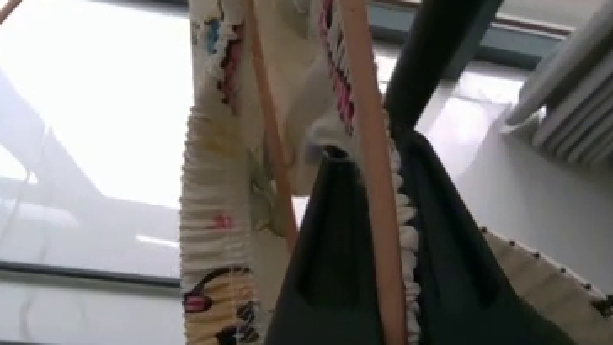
The distance from the camera to point (164,238) is 111.8cm.
From the viewpoint of this photo, point (565,143) is 121.4cm away.
From the viewpoint of this photo, point (98,229) is 112.1cm away.
